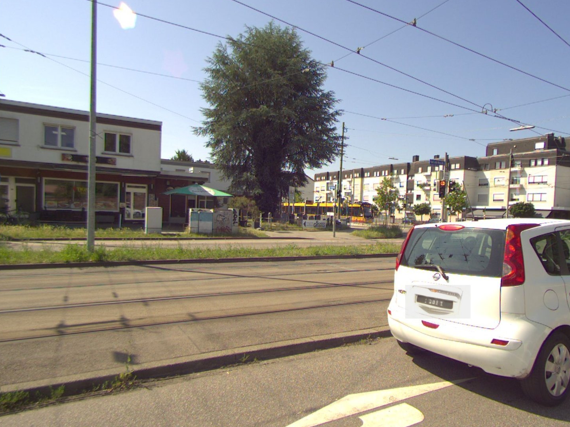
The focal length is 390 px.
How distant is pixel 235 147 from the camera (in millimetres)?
41912

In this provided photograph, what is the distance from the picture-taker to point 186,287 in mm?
7308

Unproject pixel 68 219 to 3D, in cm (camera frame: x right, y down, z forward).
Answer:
(-1419, 36, 2611)

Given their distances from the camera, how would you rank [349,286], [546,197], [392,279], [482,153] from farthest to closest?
[482,153], [546,197], [349,286], [392,279]

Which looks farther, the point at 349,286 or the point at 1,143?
the point at 1,143

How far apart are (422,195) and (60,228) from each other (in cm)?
7112

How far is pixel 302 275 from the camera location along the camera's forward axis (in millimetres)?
8963

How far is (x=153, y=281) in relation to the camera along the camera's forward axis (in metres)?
7.68

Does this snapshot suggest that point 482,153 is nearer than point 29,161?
No

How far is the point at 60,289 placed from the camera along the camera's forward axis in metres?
6.71

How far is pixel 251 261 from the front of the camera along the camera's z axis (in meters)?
11.2

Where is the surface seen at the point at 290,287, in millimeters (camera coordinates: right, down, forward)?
(111, 1398, 7623)

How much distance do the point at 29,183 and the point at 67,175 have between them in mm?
2368

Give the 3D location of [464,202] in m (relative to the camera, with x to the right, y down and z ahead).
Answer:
(28.84, -1.69, 61.93)

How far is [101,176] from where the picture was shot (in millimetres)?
27246

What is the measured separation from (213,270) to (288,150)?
1129 inches

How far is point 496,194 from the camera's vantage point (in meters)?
68.0

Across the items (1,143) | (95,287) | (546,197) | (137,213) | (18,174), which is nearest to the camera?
(95,287)

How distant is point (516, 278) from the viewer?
124 inches

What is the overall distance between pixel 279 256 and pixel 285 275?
3179 mm

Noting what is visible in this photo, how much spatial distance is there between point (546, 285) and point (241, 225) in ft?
84.9

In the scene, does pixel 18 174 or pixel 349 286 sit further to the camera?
pixel 18 174

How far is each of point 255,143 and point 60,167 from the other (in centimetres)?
1675
